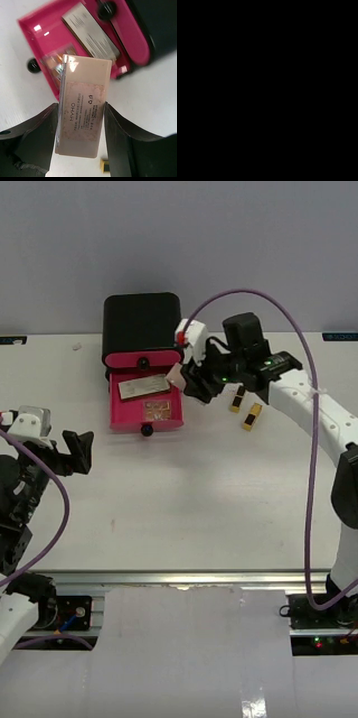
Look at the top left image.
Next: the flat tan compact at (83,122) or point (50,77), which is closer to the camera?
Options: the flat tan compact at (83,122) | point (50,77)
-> the flat tan compact at (83,122)
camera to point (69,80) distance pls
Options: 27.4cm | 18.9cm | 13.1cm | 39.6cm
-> 13.1cm
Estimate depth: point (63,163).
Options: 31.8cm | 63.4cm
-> 31.8cm
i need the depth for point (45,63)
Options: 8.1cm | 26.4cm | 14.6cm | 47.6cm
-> 26.4cm
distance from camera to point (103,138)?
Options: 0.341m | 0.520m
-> 0.341m
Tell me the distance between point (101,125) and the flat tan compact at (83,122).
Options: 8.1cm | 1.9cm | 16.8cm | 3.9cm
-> 1.9cm
